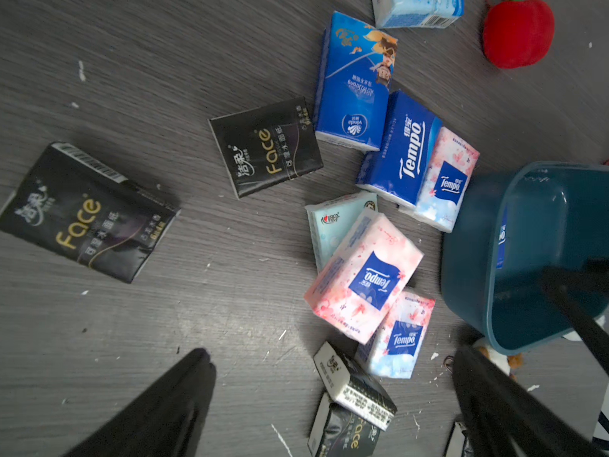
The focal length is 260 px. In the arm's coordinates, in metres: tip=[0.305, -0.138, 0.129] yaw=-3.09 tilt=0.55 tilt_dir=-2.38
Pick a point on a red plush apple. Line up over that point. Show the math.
Red plush apple: at (520, 21)
Going straight down, the gripper lands at: (264, 272)
Error right in the picture ~ 0.223 m
Error up in the picture ~ 0.198 m
Picture right, in the arm's axes = (cos(yaw), sin(yaw)) = (cos(-3.09), sin(-3.09)) = (-0.999, -0.052)
Picture up, in the arm's axes = (-sin(yaw), cos(yaw)) = (0.052, -0.999)
Move = error right * picture right + error up * picture up = 0.223 * (-0.999, -0.052) + 0.198 * (0.052, -0.999) = (-0.212, -0.209) m
New position = tip + move = (0.305, -0.138) + (-0.212, -0.209) = (0.093, -0.347) m
Distance to move = sqrt((-0.212)**2 + (-0.209)**2) = 0.298 m
Lined up already (within 0.02 m)? 0.298 >= 0.02, so no
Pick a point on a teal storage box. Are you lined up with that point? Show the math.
Teal storage box: at (550, 214)
Going straight down, the gripper lands at: (264, 272)
Error right in the picture ~ 0.363 m
Error up in the picture ~ 0.027 m
Picture right, in the arm's axes = (cos(yaw), sin(yaw)) = (cos(-3.09), sin(-3.09)) = (-0.999, -0.052)
Picture up, in the arm's axes = (-sin(yaw), cos(yaw)) = (0.052, -0.999)
Move = error right * picture right + error up * picture up = 0.363 * (-0.999, -0.052) + 0.027 * (0.052, -0.999) = (-0.361, -0.046) m
New position = tip + move = (0.305, -0.138) + (-0.361, -0.046) = (-0.056, -0.184) m
Distance to move = sqrt((-0.361)**2 + (-0.046)**2) = 0.364 m
Lined up (within 0.02 m)? 0.364 >= 0.02, so no
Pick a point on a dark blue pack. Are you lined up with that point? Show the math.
Dark blue pack: at (394, 167)
Going straight down, the gripper lands at: (264, 272)
Error right in the picture ~ 0.094 m
Error up in the picture ~ 0.074 m
Picture right, in the arm's axes = (cos(yaw), sin(yaw)) = (cos(-3.09), sin(-3.09)) = (-0.999, -0.052)
Picture up, in the arm's axes = (-sin(yaw), cos(yaw)) = (0.052, -0.999)
Move = error right * picture right + error up * picture up = 0.094 * (-0.999, -0.052) + 0.074 * (0.052, -0.999) = (-0.090, -0.079) m
New position = tip + move = (0.305, -0.138) + (-0.090, -0.079) = (0.215, -0.217) m
Distance to move = sqrt((-0.090)**2 + (-0.079)**2) = 0.120 m
Lined up (within 0.02 m)? 0.120 >= 0.02, so no
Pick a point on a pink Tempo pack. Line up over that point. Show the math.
Pink Tempo pack: at (350, 296)
Going straight down, the gripper lands at: (264, 272)
Error right in the picture ~ 0.042 m
Error up in the picture ~ -0.003 m
Picture right, in the arm's axes = (cos(yaw), sin(yaw)) = (cos(-3.09), sin(-3.09)) = (-0.999, -0.052)
Picture up, in the arm's axes = (-sin(yaw), cos(yaw)) = (0.052, -0.999)
Move = error right * picture right + error up * picture up = 0.042 * (-0.999, -0.052) + (-0.003) * (0.052, -0.999) = (-0.042, 0.001) m
New position = tip + move = (0.305, -0.138) + (-0.042, 0.001) = (0.263, -0.137) m
Distance to move = sqrt((-0.042)**2 + 0.001**2) = 0.042 m
Lined up already (within 0.02 m)? 0.042 >= 0.02, so no
